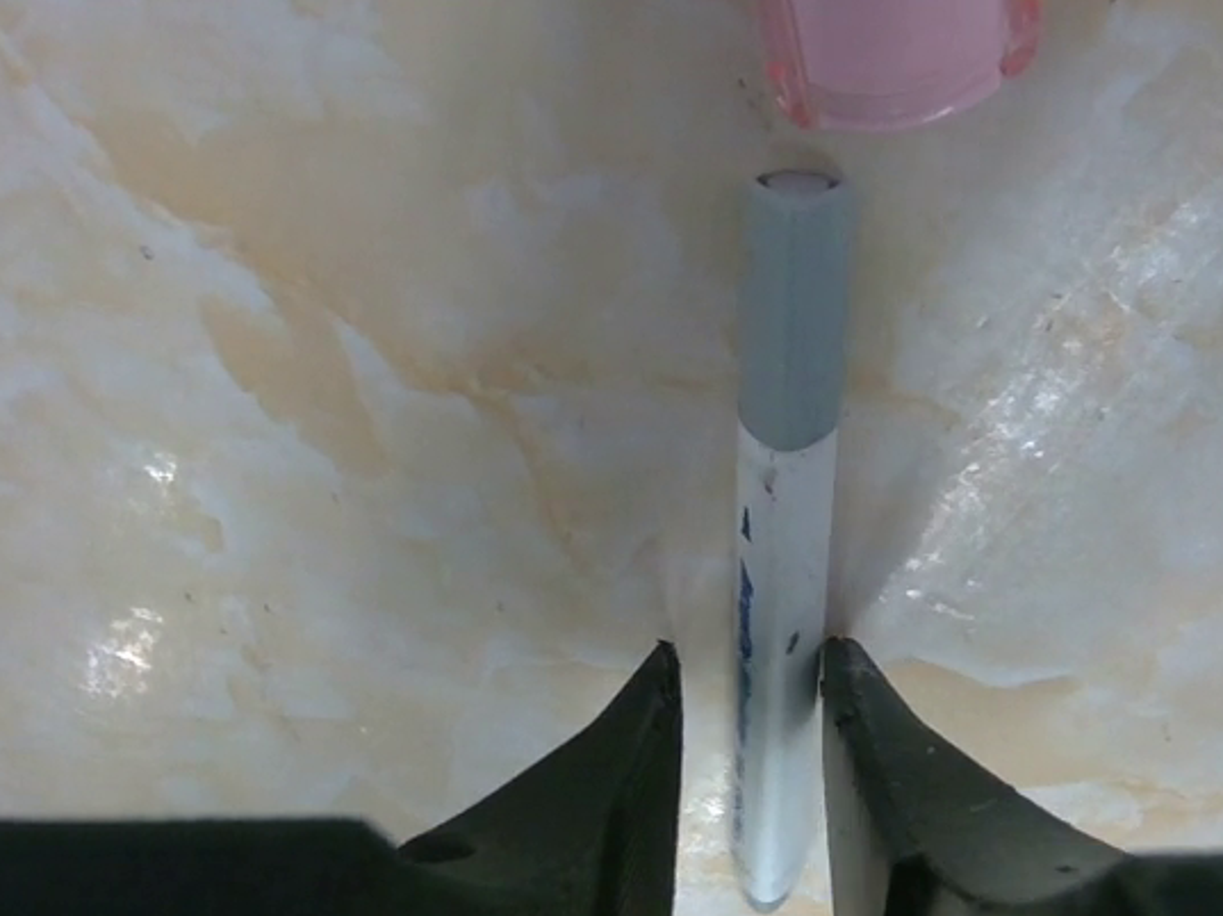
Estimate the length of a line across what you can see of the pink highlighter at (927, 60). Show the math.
Actual size ≈ 2.5 cm
Opposite edges: (768, 60), (1030, 60)
Apparent size = 1030 − 768 = 262 px
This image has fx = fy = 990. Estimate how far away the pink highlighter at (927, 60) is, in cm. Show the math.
Distance from the camera = focal length × actual size / apparent size = 990 × 2.5 / 262 = 9.4 cm
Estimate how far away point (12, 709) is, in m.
0.16
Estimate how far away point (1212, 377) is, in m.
0.12
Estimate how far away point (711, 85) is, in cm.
10.7
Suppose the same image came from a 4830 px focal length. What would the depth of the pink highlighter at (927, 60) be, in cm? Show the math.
Distance from the camera = focal length × actual size / apparent size = 4830 × 2.5 / 262 = 46.1 cm
